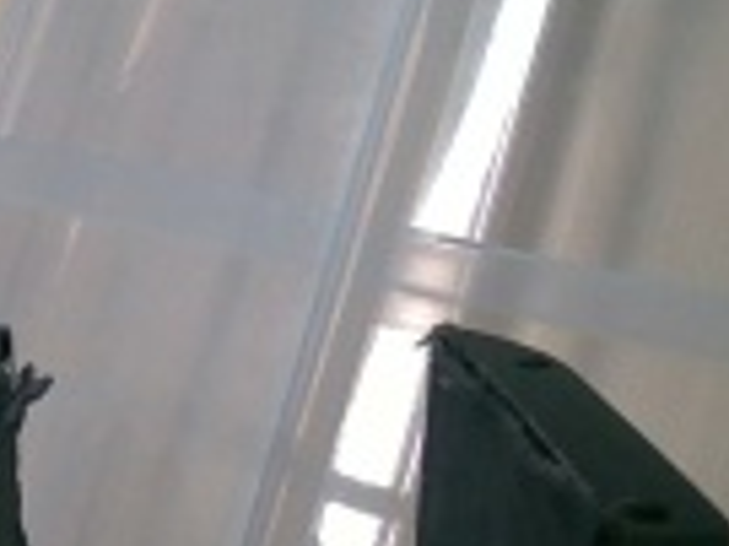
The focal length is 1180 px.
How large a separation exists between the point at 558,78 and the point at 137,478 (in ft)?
0.477

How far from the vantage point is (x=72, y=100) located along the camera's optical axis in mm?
324

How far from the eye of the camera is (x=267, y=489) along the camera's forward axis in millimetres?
290

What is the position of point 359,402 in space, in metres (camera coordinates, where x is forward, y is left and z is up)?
(0.293, 0.002, -0.032)

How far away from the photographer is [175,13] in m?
0.328

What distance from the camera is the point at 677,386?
289 mm

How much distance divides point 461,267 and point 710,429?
0.067m

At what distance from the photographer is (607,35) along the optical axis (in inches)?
12.38

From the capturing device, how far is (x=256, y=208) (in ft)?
1.018

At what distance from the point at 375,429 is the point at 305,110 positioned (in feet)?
0.285

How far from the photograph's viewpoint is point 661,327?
0.293m

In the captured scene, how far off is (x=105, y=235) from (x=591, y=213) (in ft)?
0.402

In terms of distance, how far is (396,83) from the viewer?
0.314m

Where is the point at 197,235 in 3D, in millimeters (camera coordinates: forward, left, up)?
(309, 45, 10)

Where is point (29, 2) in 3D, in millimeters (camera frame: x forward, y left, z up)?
(335, 97, 79)

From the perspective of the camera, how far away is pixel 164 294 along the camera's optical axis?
306 mm
